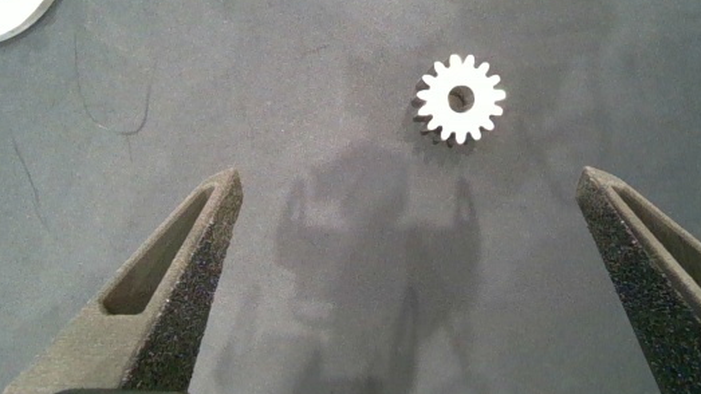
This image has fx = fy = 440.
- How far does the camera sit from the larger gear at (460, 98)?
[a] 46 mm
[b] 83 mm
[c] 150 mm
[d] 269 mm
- d
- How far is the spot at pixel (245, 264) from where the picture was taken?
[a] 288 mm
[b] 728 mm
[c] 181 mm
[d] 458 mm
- a
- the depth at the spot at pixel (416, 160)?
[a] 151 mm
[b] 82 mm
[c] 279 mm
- c
